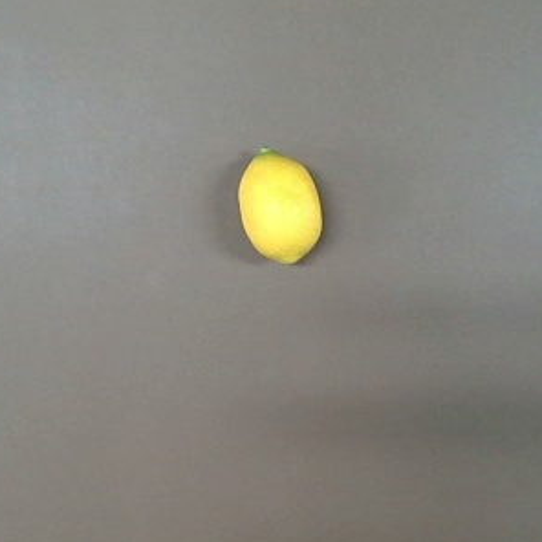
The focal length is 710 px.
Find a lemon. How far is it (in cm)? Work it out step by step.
Position in the image: (275, 193)
Opposite edges: (280, 154), (280, 260)
Apparent size = 260 − 154 = 106 px
Actual size ≈ 8.3 cm
Distance from the camera = focal length × actual size ÷ apparent size = 710 × 8.3 ÷ 106 = 55.6 cm
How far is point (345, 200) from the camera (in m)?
0.600
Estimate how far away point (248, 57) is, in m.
0.583
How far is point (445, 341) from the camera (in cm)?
61.8
